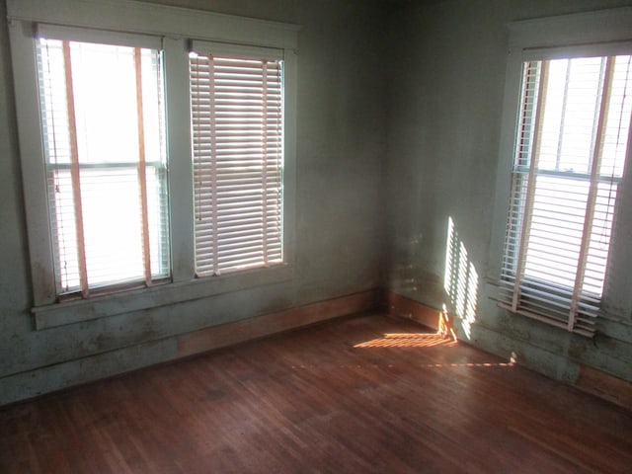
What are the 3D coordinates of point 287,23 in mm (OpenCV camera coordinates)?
(-211, -1601, 4004)

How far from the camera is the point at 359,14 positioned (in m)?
4.43

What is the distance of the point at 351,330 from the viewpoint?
457 cm

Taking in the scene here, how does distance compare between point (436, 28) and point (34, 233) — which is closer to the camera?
point (34, 233)

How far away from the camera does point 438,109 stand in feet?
14.3

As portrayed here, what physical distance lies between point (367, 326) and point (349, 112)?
6.08 ft

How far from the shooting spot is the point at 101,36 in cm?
320

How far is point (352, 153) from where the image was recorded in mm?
4637

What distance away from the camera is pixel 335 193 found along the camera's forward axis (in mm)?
4598

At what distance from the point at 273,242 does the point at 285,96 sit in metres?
1.14

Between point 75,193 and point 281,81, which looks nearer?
point 75,193

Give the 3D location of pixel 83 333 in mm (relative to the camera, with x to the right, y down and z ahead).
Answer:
(-1512, 626, 3477)

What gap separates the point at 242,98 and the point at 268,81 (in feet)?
0.89

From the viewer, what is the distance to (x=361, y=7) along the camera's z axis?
4.43 meters

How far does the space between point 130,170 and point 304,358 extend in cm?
183

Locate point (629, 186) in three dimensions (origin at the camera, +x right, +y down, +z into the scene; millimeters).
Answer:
(1897, -308, 3234)

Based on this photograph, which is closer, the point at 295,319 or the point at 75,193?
the point at 75,193

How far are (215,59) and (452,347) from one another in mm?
2820

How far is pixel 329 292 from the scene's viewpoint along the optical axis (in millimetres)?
4750

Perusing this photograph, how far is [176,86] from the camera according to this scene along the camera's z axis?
355 cm

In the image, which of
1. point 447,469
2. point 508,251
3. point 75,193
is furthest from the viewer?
point 508,251

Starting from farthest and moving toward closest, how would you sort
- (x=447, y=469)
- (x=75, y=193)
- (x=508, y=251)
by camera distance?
(x=508, y=251)
(x=75, y=193)
(x=447, y=469)

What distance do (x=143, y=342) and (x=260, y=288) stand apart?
0.98 m
